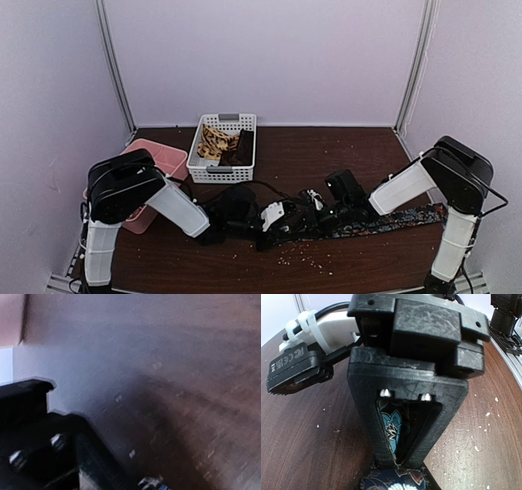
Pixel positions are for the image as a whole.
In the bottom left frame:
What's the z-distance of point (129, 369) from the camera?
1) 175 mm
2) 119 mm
2)

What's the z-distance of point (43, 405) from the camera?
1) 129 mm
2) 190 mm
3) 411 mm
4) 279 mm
1)

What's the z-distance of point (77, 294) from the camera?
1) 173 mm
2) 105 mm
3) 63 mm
1)

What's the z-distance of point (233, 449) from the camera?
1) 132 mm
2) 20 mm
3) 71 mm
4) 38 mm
3)

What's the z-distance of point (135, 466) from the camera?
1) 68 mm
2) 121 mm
2)

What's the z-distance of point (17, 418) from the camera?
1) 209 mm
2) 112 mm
2)

